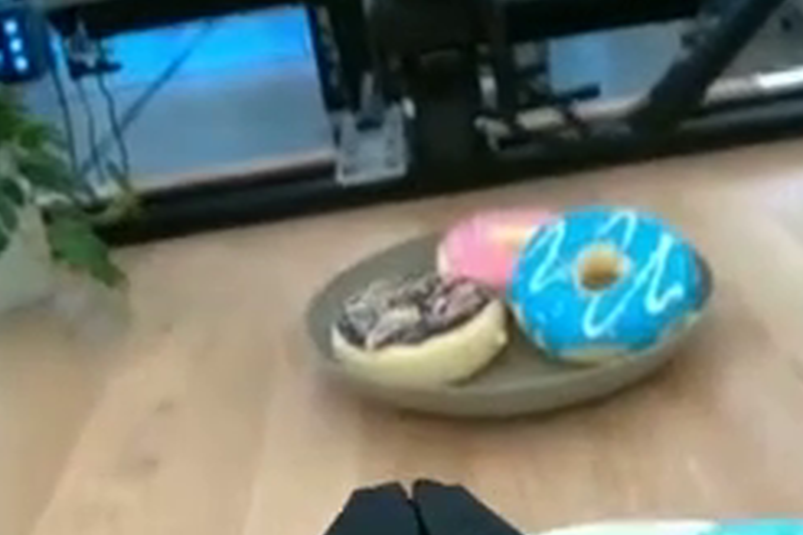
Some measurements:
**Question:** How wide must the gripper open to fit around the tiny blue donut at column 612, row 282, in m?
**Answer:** 0.087 m

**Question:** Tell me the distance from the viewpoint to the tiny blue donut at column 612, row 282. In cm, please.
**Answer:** 47.8 cm

